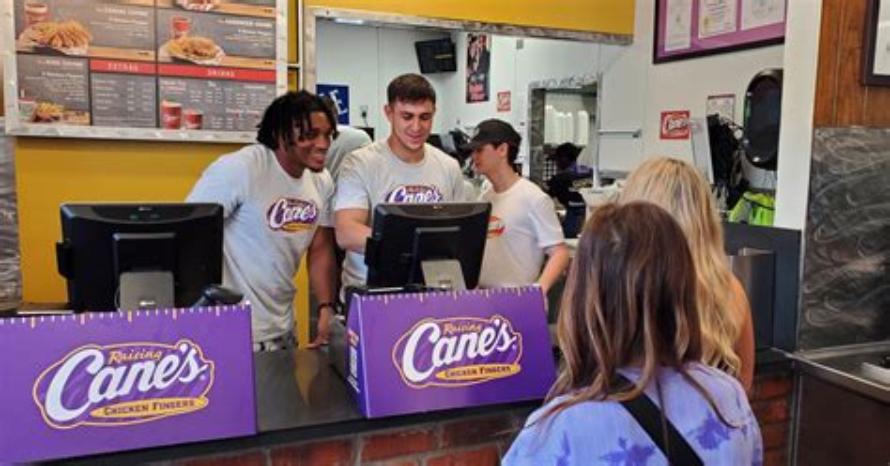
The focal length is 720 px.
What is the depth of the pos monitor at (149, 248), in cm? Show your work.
Edge pixels: (56, 257), (223, 257)
Real size ≈ 37.9 cm
Size in the image = 223 - 56 = 167 px
Depth = focal length · real size / size in the image = 720 · 37.9 / 167 = 163.4 cm
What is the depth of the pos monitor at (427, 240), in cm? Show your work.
Edge pixels: (365, 247), (485, 247)
Real size ≈ 30.3 cm
Size in the image = 485 - 365 = 120 px
Depth = focal length · real size / size in the image = 720 · 30.3 / 120 = 181.8 cm
